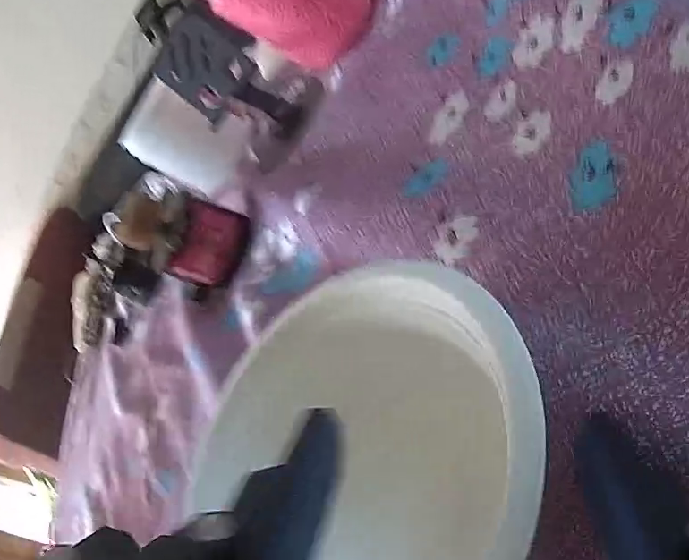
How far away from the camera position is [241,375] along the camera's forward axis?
20.1 cm

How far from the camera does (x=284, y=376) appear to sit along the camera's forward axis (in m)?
0.195

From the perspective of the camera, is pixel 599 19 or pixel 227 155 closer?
pixel 599 19

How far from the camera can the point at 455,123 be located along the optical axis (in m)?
0.241

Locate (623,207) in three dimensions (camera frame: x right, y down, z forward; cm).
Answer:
(8.1, -2.2, 14.5)

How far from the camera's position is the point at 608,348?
5.33 inches

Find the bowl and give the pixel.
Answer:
[395, 518]

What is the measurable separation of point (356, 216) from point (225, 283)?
0.152m

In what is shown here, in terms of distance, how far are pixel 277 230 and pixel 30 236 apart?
89.65 inches

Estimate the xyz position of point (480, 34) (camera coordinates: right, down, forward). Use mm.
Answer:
(63, -123, 248)

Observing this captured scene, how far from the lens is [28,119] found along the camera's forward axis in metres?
1.796

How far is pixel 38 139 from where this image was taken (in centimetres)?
186.1

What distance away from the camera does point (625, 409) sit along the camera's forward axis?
0.409 ft

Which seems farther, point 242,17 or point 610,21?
point 242,17

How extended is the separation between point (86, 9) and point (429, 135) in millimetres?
1809

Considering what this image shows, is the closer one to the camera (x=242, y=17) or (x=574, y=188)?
(x=574, y=188)

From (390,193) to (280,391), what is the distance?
0.114 metres

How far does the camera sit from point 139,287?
577 mm
